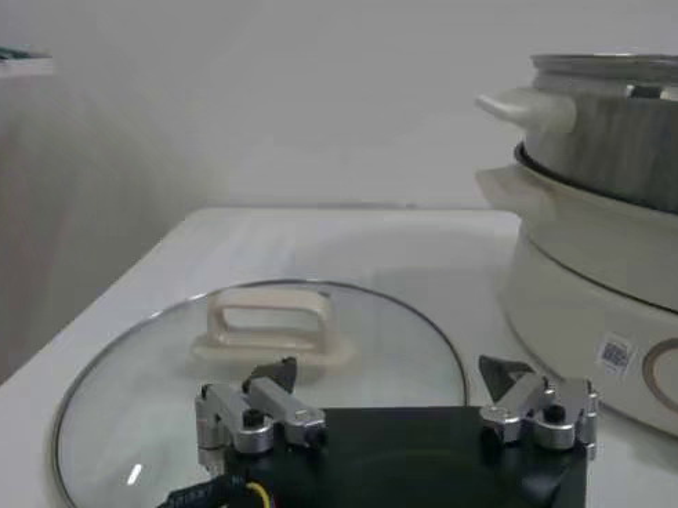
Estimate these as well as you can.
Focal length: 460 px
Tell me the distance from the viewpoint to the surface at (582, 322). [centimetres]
28.7
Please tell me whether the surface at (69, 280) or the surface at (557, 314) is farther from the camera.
surface at (69, 280)
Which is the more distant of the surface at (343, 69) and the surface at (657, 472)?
surface at (343, 69)
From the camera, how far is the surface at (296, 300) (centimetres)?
31.3
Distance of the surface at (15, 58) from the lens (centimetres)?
48.3
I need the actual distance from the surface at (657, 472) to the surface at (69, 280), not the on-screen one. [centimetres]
82.5
